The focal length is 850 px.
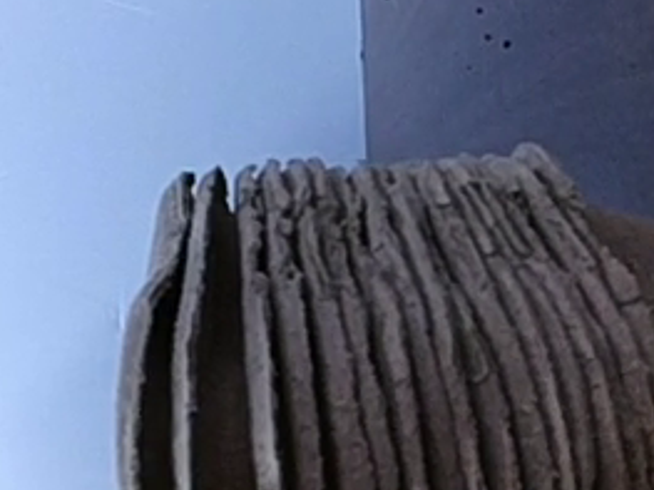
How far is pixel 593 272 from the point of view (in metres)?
0.12

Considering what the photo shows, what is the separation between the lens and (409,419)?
0.11 m

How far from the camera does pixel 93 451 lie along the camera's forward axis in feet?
2.28

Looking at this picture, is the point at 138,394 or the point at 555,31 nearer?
the point at 138,394

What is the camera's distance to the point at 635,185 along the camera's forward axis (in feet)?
0.70

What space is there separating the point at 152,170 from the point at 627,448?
64.3cm

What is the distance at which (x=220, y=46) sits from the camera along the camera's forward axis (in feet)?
2.40

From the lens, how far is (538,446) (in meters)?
0.11

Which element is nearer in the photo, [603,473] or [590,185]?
[603,473]

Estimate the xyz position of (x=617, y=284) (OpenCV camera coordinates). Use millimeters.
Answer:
(44, 6, 123)

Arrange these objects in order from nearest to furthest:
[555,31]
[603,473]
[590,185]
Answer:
[603,473]
[590,185]
[555,31]

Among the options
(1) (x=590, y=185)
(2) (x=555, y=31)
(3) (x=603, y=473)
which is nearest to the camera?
(3) (x=603, y=473)

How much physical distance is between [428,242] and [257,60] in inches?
24.70

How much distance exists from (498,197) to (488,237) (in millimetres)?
11

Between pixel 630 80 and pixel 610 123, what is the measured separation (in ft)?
0.06

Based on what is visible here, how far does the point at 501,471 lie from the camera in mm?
109

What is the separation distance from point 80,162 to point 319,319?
0.63 m

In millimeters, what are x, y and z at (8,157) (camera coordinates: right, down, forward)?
(-280, -72, 704)

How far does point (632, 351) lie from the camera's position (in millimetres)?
115

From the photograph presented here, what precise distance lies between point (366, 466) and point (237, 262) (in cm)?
3.8

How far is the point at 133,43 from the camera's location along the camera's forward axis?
0.72m

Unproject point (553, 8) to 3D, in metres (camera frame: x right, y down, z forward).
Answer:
(0.074, -0.078, 0.264)
